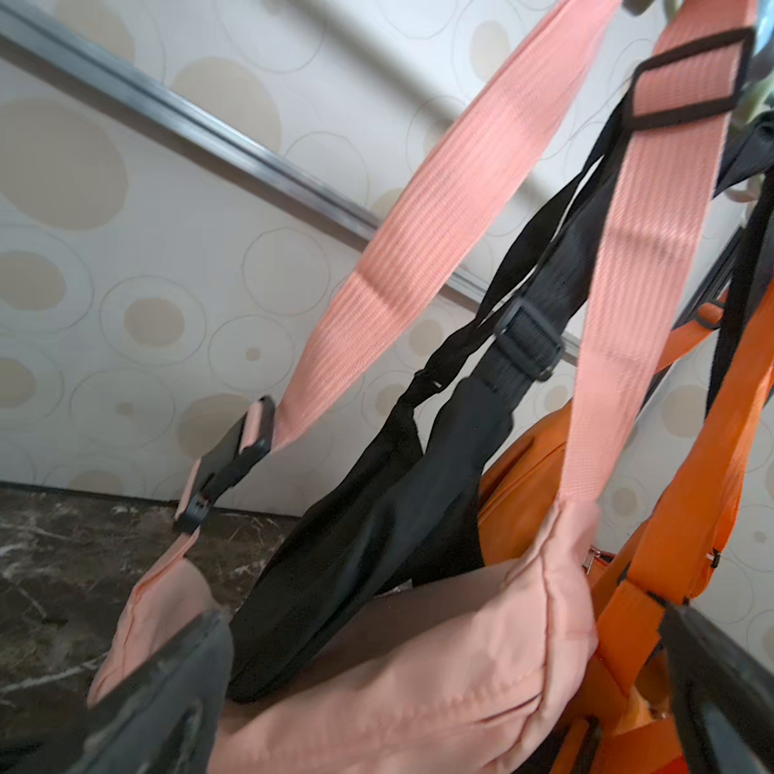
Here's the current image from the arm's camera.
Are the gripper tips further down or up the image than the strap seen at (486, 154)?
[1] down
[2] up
1
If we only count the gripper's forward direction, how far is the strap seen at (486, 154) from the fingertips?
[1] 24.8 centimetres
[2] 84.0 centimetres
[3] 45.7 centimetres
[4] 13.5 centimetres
4
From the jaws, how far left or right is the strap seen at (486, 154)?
Right: 1.7 centimetres
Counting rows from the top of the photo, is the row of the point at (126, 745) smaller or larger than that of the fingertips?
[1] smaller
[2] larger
2
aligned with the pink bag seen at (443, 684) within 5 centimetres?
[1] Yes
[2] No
2
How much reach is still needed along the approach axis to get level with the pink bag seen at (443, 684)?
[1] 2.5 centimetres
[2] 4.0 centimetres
2
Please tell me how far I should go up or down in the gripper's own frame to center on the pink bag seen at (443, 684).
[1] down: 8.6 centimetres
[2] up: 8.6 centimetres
1
